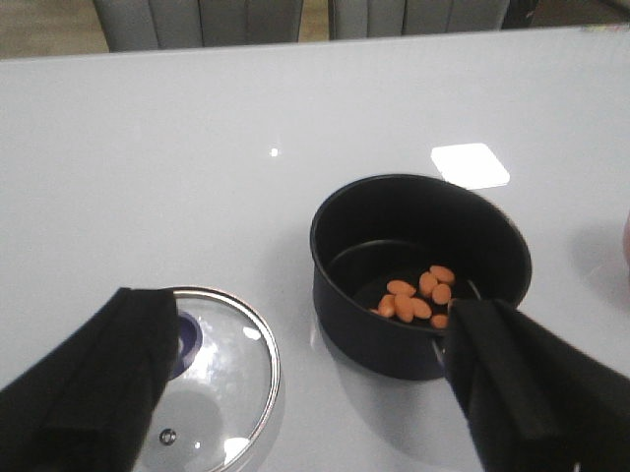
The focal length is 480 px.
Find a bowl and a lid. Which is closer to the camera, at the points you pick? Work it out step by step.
Bowl: at (384, 228), depth ≈ 47.2 cm
Lid: at (213, 410), depth ≈ 36.5 cm
Comparison: 36.5 < 47.2
Answer: lid
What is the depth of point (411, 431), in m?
0.358
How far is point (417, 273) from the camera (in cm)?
45.4
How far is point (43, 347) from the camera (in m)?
0.396
